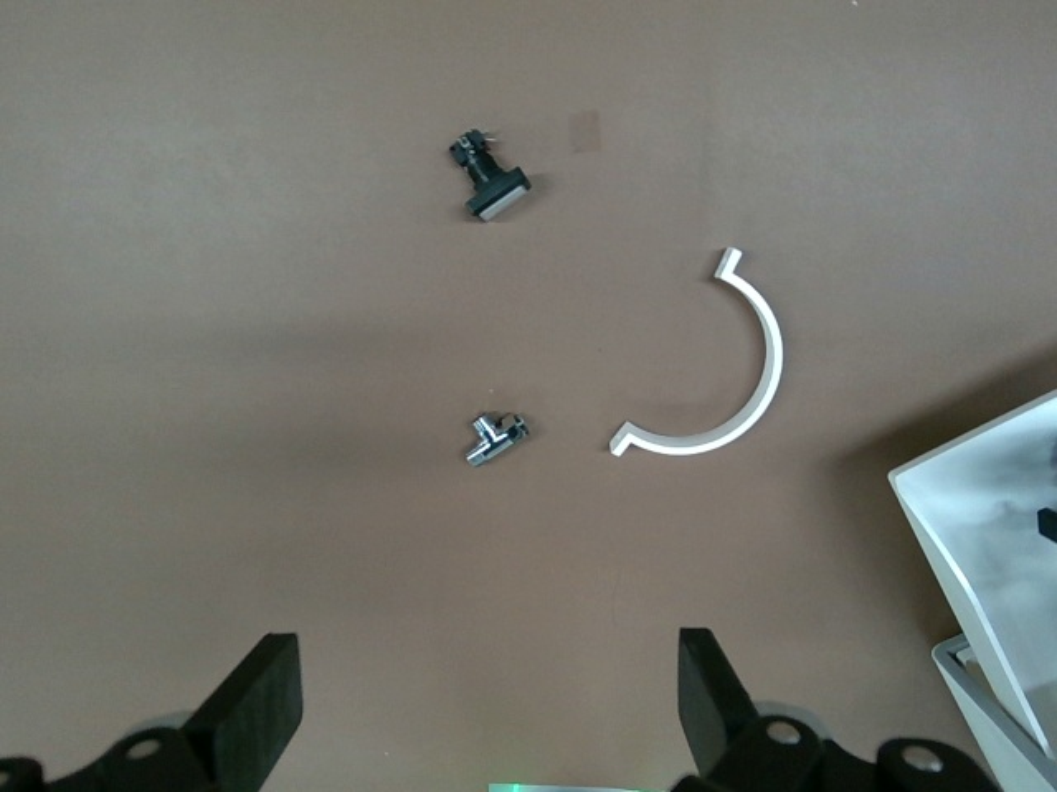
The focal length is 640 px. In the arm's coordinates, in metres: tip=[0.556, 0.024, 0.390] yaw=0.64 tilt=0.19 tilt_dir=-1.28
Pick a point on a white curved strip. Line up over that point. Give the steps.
White curved strip: at (696, 444)
Spot straight below the gripper: (552, 351)
Error right in the image ≈ 0.122 m
Error up in the image ≈ -0.079 m
Image right, in the arm's axes = (cos(yaw), sin(yaw)) = (cos(0.64), sin(0.64)) = (0.802, 0.597)
Image up, in the arm's axes = (-sin(yaw), cos(yaw)) = (-0.597, 0.802)
Move = error right × image right + error up × image up = 0.122 × (0.802, 0.597) + (-0.079) × (-0.597, 0.802) = (0.145, 0.009) m
Goal = tip + move = (0.556, 0.024) + (0.145, 0.009) = (0.701, 0.033) m
Length of the move = √(0.145² + 0.009²) = 0.145 m
Lined up to begin with (within 0.02 m)? 0.145 ≥ 0.02, so no
